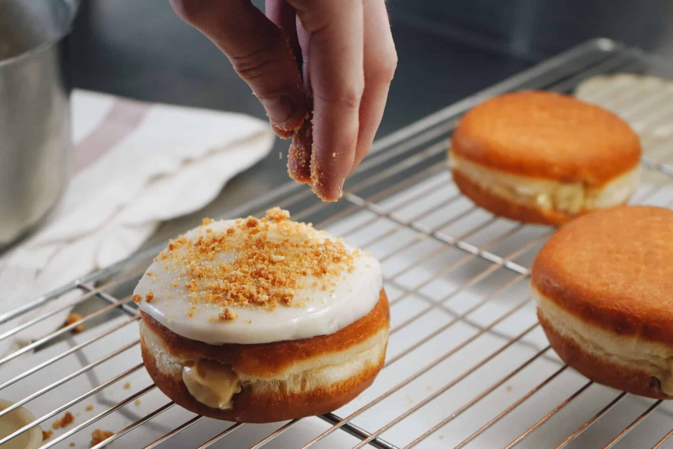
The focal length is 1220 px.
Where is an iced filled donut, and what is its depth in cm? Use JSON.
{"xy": [262, 319], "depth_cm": 42.3}
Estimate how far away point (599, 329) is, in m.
0.46
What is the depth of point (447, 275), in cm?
57.0
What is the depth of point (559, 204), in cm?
57.8
